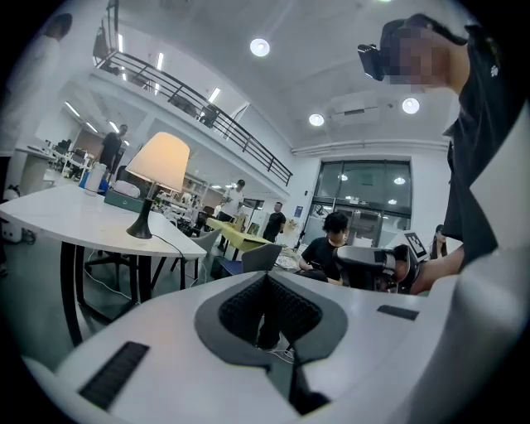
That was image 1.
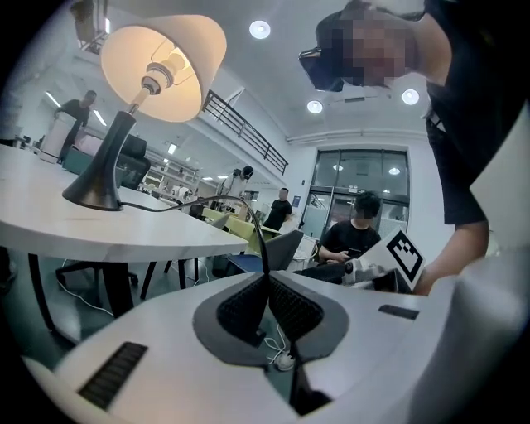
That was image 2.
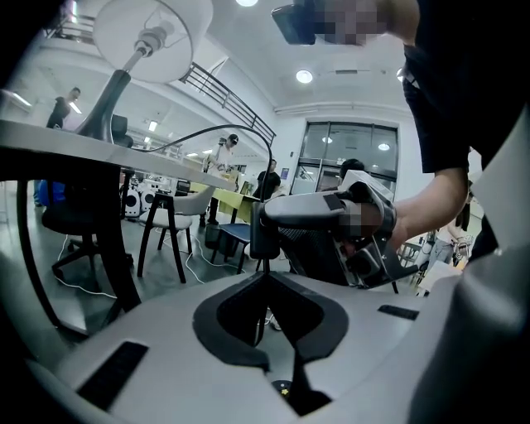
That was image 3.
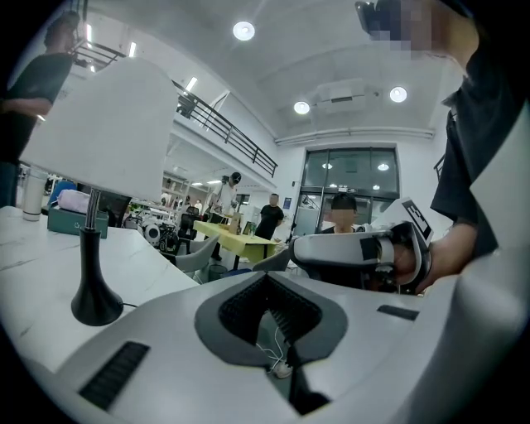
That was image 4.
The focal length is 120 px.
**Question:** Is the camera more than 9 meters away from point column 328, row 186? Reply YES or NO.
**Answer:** NO

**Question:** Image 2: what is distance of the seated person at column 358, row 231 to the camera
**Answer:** 0.91 meters

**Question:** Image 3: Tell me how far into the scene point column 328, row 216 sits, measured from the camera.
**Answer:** 0.11 meters

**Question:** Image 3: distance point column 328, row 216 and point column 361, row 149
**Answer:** 5.10 meters

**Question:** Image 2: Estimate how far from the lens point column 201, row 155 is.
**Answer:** 3.88 meters

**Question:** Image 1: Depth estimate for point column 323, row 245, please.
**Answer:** 1.13 meters

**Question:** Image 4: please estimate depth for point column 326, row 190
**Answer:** 4.21 meters

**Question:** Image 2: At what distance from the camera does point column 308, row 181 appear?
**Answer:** 4.55 meters

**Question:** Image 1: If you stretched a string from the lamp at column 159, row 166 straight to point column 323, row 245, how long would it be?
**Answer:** 1.30 meters

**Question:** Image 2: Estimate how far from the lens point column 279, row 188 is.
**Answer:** 5.12 meters

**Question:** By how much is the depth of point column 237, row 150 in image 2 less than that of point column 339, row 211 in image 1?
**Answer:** 0.72 meters

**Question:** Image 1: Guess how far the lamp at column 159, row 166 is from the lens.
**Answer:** 0.30 meters

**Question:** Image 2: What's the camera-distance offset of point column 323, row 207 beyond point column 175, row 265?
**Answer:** 3.05 meters

